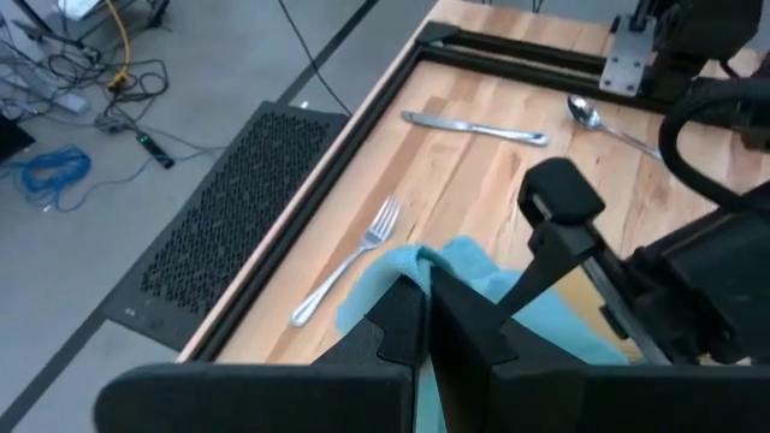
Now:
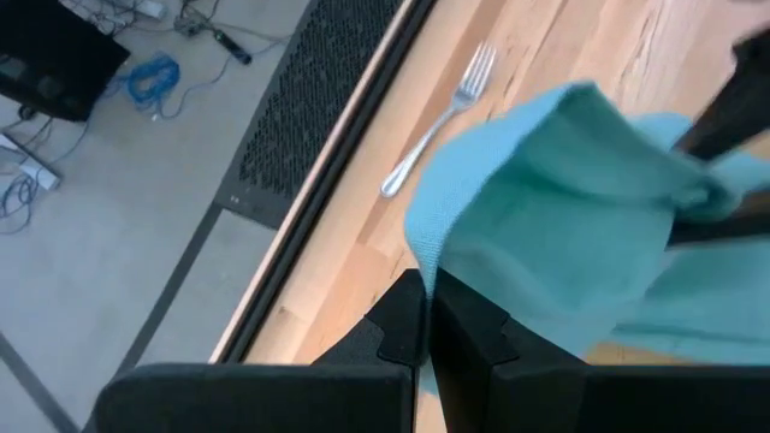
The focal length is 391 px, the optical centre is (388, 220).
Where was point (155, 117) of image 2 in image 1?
[48, 208]
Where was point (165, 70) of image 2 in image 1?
[72, 162]
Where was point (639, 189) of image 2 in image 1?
hidden
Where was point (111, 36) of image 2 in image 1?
[15, 122]
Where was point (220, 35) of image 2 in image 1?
[145, 138]
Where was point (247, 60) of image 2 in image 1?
[169, 164]
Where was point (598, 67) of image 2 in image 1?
[480, 226]
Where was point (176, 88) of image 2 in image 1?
[81, 181]
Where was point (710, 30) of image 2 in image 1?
hidden
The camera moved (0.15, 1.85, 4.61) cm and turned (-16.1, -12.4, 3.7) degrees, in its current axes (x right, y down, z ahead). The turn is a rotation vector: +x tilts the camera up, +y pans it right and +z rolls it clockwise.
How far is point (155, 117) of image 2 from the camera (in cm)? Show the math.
Same point in image 1: (48, 208)
Lens distortion: small
With the camera's turn undone = (48, 208) rotated by (16.1, 12.4, -3.7) degrees = (162, 122)
Shift in x = 162 - 155 = 7 px, too small to triangulate
Depth ~ 179.3 cm
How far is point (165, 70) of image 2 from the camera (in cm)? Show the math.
Same point in image 1: (72, 162)
Lens distortion: small
With the camera's turn undone = (72, 162) rotated by (16.1, 12.4, -3.7) degrees = (170, 76)
Shift in y = 76 - 70 = 6 px, too small to triangulate
Depth ~ 184.0 cm
